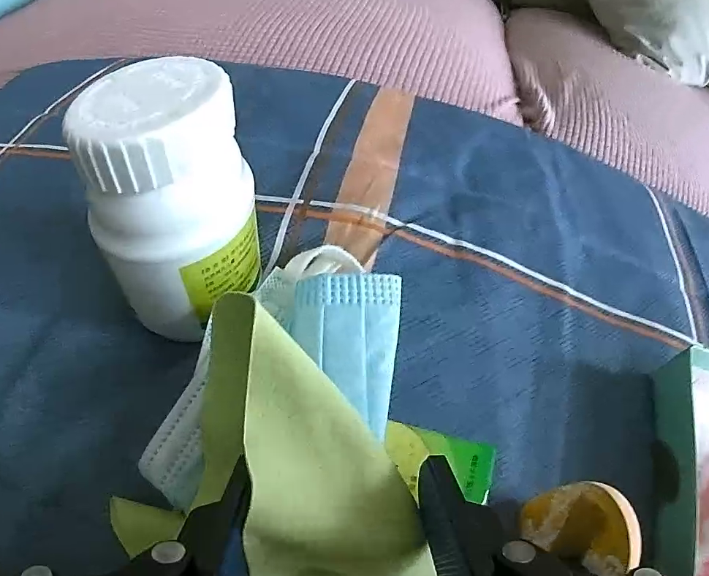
From where this photo was taken, how far away is the teal-rimmed box @ (674, 436)? No need to be exact. Don't use digits.

Fifteen centimetres

I'd like the distance from the camera to the white bottle @ (166, 208). No need to be exact. Don't use digits.

Twelve centimetres

Find the real distance, not the image one, between the teal-rimmed box @ (674, 436) and the green cloth @ (325, 510). No need to be exact. Don't use digits.

Fifteen centimetres

The blue face mask @ (349, 347) is how far from the camera? No need to be exact. Don't use digits.

Thirteen centimetres

How much distance separates the camera from the green cloth @ (325, 510)? No need to be exact. Don't use digits.

Nine centimetres

Please tell me the depth of pixel (399, 191) as seen from the camera. No need to be exact. Don't use digits.

Twenty-two centimetres

